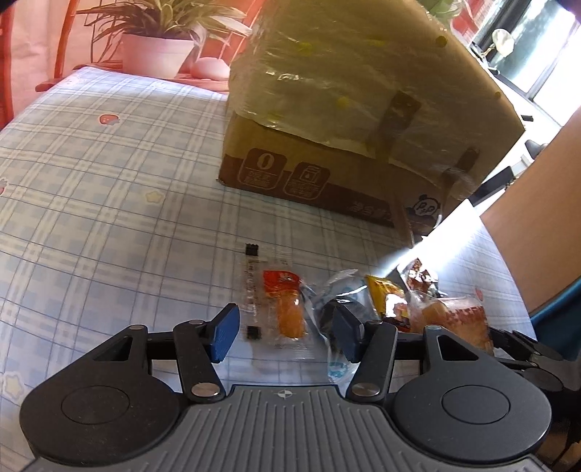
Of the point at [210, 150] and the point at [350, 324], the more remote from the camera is the point at [210, 150].
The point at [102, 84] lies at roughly 284 millimeters from the camera.
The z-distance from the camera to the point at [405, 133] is 206 millimeters.
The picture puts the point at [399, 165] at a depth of 233 millimeters.
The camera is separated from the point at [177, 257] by 191 millimeters.
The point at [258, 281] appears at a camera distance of 204 millimeters.
